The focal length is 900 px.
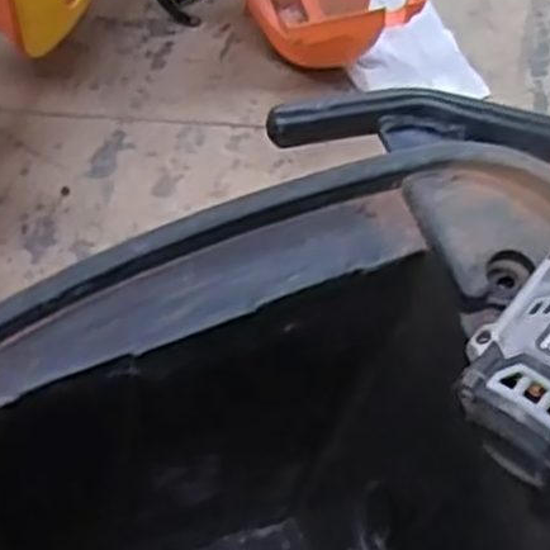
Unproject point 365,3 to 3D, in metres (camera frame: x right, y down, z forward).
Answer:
(0.156, -0.461, 1.563)

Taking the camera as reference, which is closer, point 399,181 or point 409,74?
point 399,181

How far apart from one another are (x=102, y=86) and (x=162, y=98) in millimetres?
119

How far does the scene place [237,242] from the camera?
37.7 cm

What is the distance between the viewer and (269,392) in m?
0.44

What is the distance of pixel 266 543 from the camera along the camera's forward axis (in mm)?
606

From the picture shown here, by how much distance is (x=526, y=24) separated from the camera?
1633 millimetres

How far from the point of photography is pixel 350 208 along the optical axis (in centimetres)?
37.8

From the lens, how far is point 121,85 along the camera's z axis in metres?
1.54

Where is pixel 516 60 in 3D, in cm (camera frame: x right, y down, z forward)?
(42.4, -37.6, 159.0)

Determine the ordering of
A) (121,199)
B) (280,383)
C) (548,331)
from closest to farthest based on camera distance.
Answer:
(548,331)
(280,383)
(121,199)

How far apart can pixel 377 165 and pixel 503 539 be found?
16.0 cm

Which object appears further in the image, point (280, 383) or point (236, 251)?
point (280, 383)

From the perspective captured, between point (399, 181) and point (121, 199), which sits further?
point (121, 199)

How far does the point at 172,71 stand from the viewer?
61.51 inches

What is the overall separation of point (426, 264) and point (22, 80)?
1.34 meters

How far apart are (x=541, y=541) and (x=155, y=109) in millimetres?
1244

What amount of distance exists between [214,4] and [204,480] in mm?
1390

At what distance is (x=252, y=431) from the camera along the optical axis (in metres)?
0.47

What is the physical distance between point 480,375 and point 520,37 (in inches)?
57.25

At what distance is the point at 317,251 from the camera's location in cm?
37.0

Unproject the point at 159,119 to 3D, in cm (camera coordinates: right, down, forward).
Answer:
(-18.1, -24.3, 145.5)

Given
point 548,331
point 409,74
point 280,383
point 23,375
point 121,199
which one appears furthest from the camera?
point 409,74
